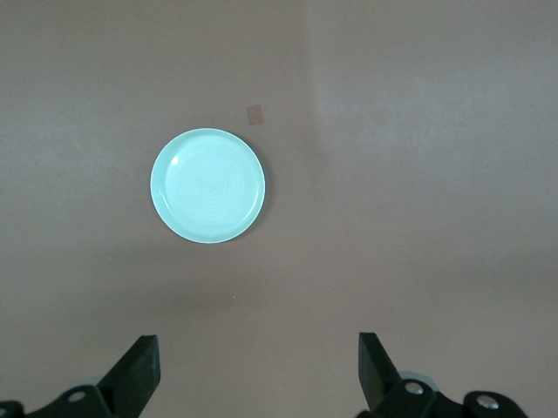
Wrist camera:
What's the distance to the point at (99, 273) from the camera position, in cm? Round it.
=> 57 cm
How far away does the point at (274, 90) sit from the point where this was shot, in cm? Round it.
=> 54 cm
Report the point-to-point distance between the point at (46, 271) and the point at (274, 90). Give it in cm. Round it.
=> 49 cm
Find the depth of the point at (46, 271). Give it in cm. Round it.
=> 58 cm
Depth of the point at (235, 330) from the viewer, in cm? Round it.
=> 58 cm
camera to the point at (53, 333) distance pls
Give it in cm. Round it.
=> 59 cm
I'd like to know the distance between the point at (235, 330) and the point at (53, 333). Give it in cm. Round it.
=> 32 cm
